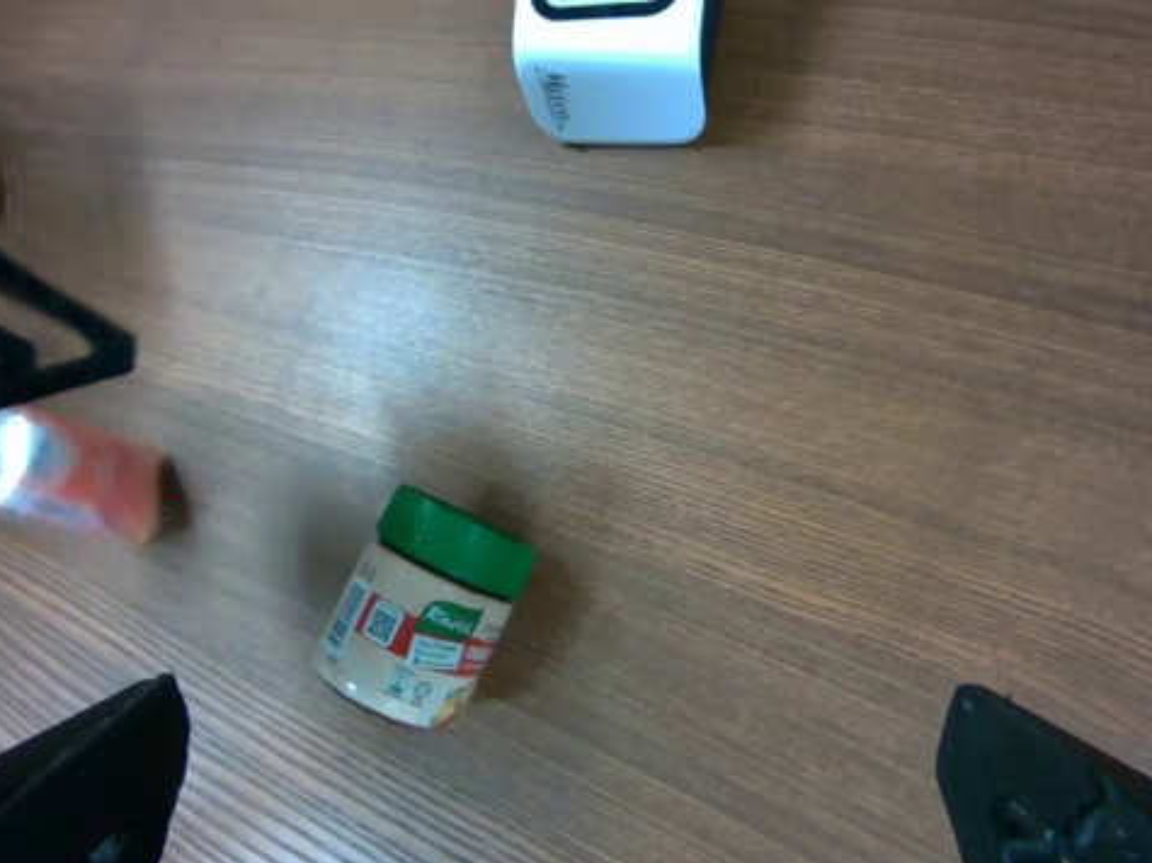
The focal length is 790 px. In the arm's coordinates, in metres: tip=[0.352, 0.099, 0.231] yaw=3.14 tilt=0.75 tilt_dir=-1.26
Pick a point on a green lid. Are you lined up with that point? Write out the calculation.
Green lid: at (428, 529)
Spot straight below the gripper: (732, 678)
Offset right in the picture ≈ -0.107 m
Offset up in the picture ≈ 0.055 m
Picture right, in the arm's axes = (cos(yaw), sin(yaw)) = (cos(3.14), sin(3.14)) = (-1.000, 0.002)
Picture up, in the arm's axes = (-sin(yaw), cos(yaw)) = (-0.002, -1.000)
Move = offset right × picture right + offset up × picture up = -0.107 × (-1.000, 0.002) + 0.055 × (-0.002, -1.000) = (0.107, -0.055) m
Goal = tip + move = (0.352, 0.099) + (0.107, -0.055) = (0.459, 0.044) m
Length of the move = √(0.107² + (-0.055)²) = 0.120 m
Lined up (within 0.02 m)? 0.120 ≥ 0.02, so no
